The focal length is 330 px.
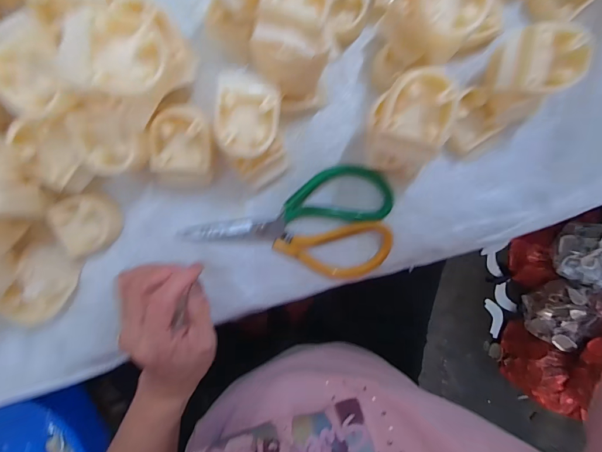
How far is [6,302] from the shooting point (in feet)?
0.898

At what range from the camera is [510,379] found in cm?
109.4

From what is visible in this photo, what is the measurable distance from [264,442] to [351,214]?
0.202 meters

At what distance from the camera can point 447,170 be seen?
31.2cm

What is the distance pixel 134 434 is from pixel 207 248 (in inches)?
6.64

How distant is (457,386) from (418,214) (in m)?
1.071

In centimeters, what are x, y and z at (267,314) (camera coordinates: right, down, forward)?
(-5.1, 13.2, 49.7)

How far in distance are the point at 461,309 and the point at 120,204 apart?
1.108m

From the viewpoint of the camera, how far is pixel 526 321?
1.023 meters

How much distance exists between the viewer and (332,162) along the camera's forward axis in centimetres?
31.6

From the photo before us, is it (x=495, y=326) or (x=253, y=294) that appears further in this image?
(x=495, y=326)

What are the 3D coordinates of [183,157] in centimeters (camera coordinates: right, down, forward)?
(-9.8, -5.7, 27.9)

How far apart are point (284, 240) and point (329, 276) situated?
0.058 meters

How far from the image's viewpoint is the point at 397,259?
1.077 feet

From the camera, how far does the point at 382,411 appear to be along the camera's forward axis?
25.9cm

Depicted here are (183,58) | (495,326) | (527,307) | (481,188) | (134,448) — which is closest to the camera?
(183,58)

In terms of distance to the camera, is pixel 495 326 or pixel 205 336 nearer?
pixel 205 336

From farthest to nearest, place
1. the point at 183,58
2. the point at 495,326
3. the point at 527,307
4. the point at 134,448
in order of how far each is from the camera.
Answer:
the point at 495,326
the point at 527,307
the point at 134,448
the point at 183,58

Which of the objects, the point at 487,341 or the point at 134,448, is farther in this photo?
the point at 487,341

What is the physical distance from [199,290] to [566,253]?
1.030 meters

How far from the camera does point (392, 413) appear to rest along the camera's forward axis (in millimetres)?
255

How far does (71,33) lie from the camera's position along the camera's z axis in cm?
19.9

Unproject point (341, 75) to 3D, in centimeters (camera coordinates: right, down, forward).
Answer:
(3.6, -13.5, 30.0)
